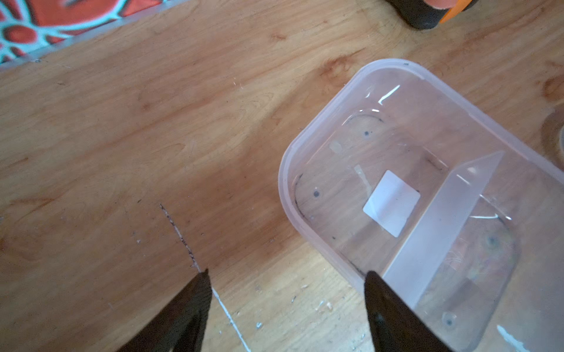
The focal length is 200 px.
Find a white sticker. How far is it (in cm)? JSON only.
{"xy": [392, 201], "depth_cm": 17.3}
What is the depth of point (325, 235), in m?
0.163
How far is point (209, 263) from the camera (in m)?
0.154
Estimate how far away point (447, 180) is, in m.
0.180
